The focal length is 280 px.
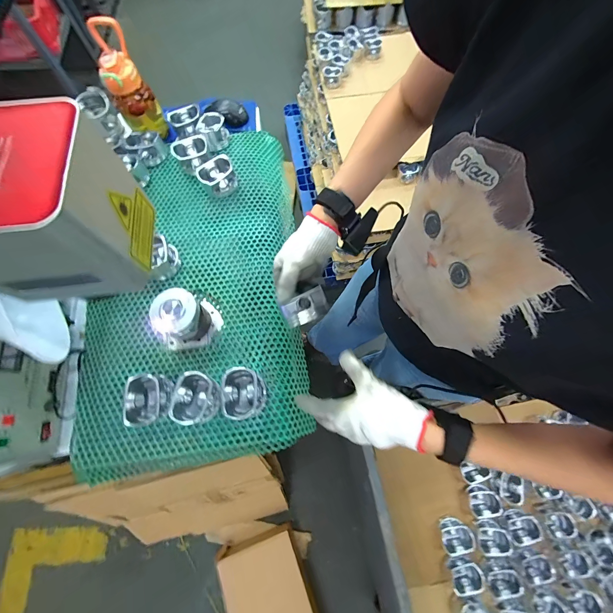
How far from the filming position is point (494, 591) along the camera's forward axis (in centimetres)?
63.8

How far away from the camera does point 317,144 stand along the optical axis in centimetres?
128.1

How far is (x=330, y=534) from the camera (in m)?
0.99

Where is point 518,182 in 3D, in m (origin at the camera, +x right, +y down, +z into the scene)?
(0.126, -0.073, 0.165)

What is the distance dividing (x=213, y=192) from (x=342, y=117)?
0.92 meters

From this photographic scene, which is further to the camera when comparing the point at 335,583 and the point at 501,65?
the point at 335,583

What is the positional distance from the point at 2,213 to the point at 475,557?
0.99m

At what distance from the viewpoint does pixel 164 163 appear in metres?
0.65

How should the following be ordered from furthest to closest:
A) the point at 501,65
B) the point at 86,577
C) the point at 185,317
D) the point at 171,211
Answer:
the point at 86,577, the point at 171,211, the point at 185,317, the point at 501,65

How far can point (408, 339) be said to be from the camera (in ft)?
1.29

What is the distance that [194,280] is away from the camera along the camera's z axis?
1.776 feet

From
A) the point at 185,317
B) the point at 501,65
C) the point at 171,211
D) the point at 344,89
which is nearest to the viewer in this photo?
the point at 501,65

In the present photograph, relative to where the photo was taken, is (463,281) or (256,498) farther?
(256,498)

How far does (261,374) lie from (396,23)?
2.10m

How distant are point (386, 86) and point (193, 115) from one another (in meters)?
1.02

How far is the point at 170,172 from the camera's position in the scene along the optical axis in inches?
25.27

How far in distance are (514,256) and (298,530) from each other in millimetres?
1163

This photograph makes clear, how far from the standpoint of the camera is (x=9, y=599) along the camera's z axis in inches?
35.97

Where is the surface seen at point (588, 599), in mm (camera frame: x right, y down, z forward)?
(641, 665, 634)

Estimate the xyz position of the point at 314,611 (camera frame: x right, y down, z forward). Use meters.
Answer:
(0.025, 0.946, 0.867)

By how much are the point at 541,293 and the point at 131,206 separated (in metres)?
0.30

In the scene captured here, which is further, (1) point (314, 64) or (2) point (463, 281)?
(1) point (314, 64)

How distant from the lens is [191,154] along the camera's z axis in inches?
24.53
